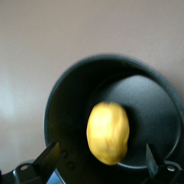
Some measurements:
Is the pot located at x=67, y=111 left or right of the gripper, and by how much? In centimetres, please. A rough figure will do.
left: 6 cm

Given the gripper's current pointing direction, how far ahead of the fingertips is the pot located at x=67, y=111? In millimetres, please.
65 mm

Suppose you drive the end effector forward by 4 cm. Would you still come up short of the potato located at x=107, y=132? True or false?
false

